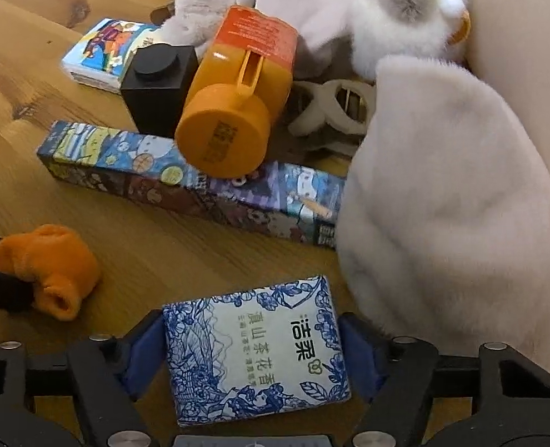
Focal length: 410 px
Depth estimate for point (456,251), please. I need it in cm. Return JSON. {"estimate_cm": 11.6}
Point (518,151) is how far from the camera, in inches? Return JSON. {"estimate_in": 4.6}
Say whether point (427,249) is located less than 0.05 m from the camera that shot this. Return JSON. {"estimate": false}
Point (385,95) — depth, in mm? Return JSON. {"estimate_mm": 121}
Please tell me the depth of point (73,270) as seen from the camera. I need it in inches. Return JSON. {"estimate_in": 6.3}
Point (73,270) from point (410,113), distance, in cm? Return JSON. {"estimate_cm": 14.2}
